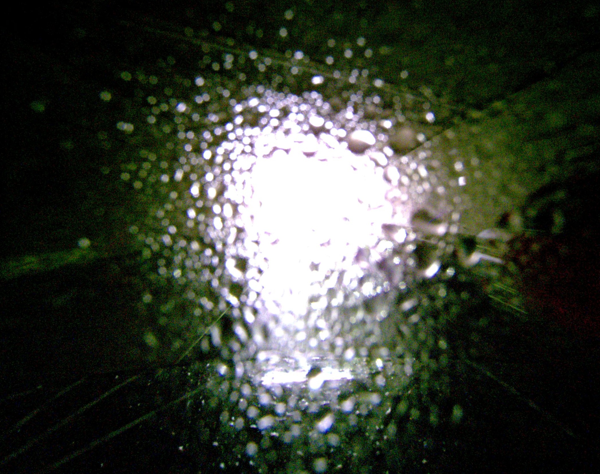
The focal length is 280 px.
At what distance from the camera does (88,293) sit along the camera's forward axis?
5.89 m

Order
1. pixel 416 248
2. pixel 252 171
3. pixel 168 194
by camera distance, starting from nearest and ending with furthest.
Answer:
pixel 416 248 < pixel 168 194 < pixel 252 171

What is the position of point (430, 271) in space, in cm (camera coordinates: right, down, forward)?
(347, 93, 731)

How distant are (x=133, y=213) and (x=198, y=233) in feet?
17.6

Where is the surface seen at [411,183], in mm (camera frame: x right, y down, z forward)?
(9107, -4353, 22081)

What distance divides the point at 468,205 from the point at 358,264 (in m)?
8.51

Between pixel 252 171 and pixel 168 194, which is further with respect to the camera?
pixel 252 171

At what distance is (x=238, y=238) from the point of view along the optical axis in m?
16.8

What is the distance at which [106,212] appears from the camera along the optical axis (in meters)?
8.94

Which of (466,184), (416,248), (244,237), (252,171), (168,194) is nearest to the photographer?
(416,248)

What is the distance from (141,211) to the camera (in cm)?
1064

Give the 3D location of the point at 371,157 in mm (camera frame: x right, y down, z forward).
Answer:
(6967, -7639, 26240)

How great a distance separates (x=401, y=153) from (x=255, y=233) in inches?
583

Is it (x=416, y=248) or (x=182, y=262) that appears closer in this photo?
(x=182, y=262)

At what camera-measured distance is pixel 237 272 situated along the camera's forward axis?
25.3 feet

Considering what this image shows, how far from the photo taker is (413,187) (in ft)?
70.9

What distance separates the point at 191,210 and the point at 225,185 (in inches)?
211

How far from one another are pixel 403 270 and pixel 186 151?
11.7 m

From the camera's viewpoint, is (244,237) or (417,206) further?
(417,206)

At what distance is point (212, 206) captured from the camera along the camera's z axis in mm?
17330

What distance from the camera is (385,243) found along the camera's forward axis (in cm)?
1366

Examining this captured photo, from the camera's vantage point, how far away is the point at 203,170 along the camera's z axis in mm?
15942

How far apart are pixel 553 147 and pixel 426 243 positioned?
19.7 ft
